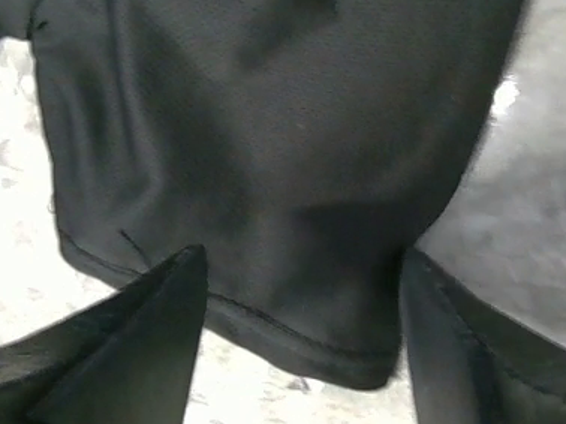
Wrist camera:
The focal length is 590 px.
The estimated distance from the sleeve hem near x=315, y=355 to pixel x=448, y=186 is 68 millimetres.
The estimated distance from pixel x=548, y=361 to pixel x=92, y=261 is 164 millimetres.
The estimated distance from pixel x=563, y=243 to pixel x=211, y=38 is 92 millimetres.
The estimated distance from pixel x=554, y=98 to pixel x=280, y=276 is 86 millimetres.
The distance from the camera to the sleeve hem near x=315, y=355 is 172 millimetres.
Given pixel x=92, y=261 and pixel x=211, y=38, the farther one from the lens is pixel x=92, y=261.
